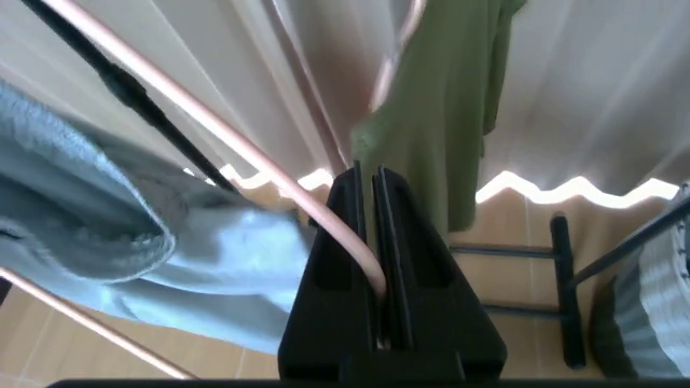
Which has more distance from the camera: the spot at pixel 44,319 or the spot at pixel 543,298?
A. the spot at pixel 44,319
B. the spot at pixel 543,298
A
what is distance between the spot at pixel 543,298 and the spot at pixel 481,239
A. 0.212 metres
B. 0.047 metres
C. 0.452 metres
D. 0.099 metres
A
Could you check if the spot at pixel 544,263 is closer to the camera than 2 metres?
A. Yes
B. No
A
